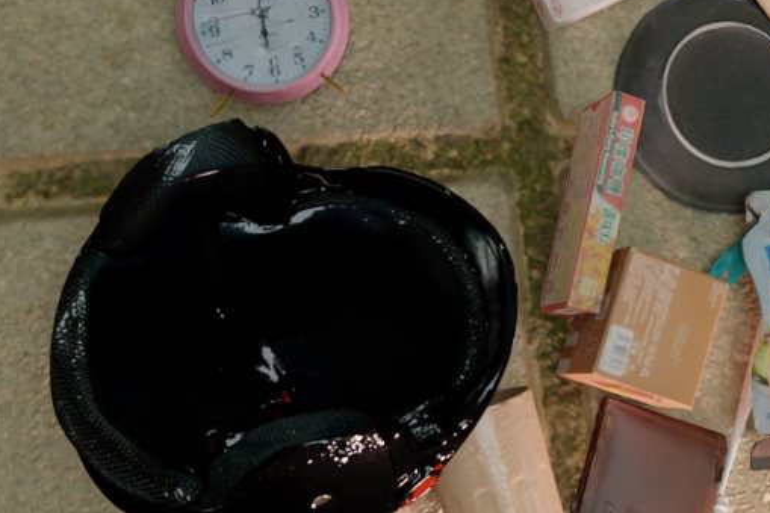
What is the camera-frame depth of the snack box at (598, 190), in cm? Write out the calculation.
Opposite edges: (617, 92), (568, 317)
Actual size across the view ≈ 16.5 cm
Size in pixels = √((617 − 568)² + (317 − 92)²) = 230 px
Focal length ≈ 1390 px
Distance = focal length × actual size ÷ size in pixels = 1390 × 16.5 ÷ 230 = 99.7 cm
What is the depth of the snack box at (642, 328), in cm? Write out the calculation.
Opposite edges: (665, 258), (622, 396)
Actual size across the view ≈ 10.3 cm
Size in pixels = √((665 − 622)² + (396 − 258)²) = 145 px
Distance = focal length × actual size ÷ size in pixels = 1390 × 10.3 ÷ 145 = 98.7 cm
